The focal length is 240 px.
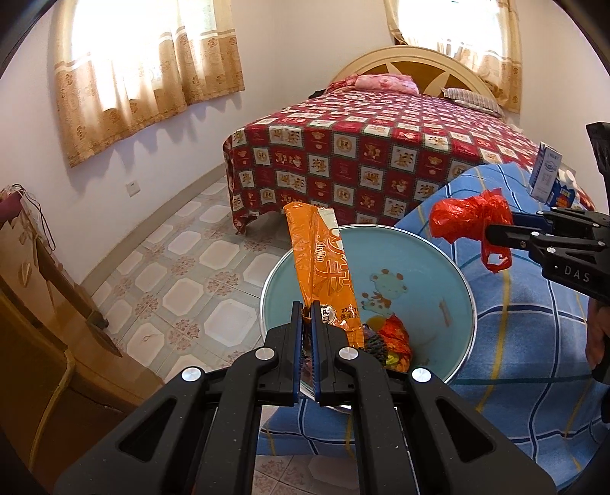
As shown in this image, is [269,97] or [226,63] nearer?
[226,63]

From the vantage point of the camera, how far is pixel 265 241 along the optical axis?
3.962 feet

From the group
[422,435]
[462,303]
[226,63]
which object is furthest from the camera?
[226,63]

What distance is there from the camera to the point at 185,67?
3.427 feet

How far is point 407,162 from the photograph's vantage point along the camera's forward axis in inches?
25.76

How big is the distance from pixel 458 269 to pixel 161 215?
171.2cm

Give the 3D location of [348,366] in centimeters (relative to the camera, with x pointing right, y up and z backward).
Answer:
(1.4, -3.9, -7.1)

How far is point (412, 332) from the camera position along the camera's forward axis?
31.5cm

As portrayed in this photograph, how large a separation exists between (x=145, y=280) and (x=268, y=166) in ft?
2.918

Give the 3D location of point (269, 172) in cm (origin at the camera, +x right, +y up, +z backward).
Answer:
(-14.8, 32.5, -93.2)

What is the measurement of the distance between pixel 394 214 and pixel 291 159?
1.417 ft

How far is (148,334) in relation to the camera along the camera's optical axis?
32.20 inches

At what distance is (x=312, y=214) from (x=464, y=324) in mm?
185

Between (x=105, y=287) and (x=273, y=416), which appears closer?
(x=273, y=416)

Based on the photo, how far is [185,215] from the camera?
4.897ft

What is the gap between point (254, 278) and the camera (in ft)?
3.391

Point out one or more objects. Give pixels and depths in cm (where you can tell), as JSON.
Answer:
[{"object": "blue plaid bedspread", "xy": [533, 343]}, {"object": "long orange snack wrapper", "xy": [323, 263], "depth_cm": 15.7}, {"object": "crumpled red plastic bag", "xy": [472, 217], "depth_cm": 15.5}, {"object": "light-blue basin", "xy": [419, 263], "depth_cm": 27.8}, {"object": "red patterned cover", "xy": [381, 152], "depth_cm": 67.5}, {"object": "floor", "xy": [183, 282], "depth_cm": 103.7}]

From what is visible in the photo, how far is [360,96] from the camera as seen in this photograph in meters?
1.364
